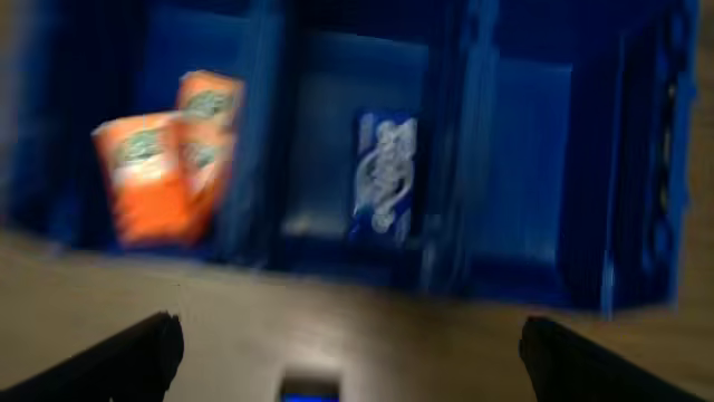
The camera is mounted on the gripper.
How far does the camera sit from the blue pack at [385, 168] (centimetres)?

21.4 cm.

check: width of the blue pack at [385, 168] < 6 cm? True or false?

True.

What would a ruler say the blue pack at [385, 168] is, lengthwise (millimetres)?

75 mm.

